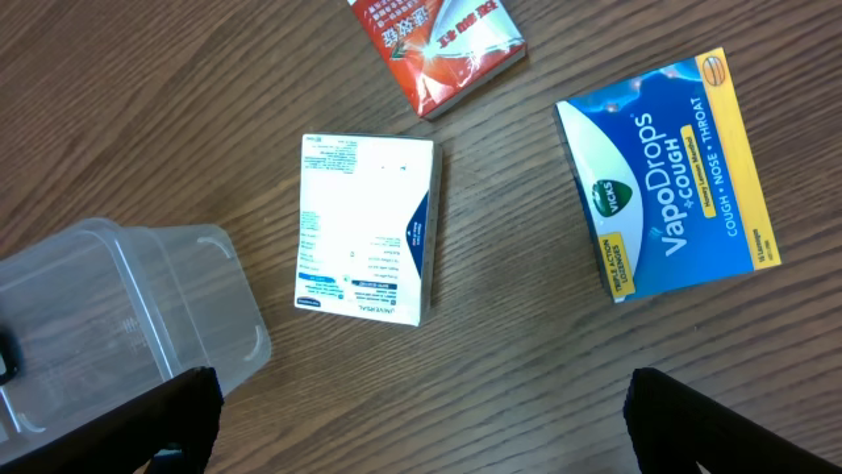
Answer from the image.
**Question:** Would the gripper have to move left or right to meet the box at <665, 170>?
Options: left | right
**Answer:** right

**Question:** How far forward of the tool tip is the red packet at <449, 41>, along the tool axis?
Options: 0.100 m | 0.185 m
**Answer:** 0.185 m

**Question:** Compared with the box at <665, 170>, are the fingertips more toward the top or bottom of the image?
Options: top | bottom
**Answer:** bottom

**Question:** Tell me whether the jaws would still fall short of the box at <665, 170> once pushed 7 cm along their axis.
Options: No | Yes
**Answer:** Yes

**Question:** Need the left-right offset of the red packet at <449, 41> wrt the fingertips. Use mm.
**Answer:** right 16 mm

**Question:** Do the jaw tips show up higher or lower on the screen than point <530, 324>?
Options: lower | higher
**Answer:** lower

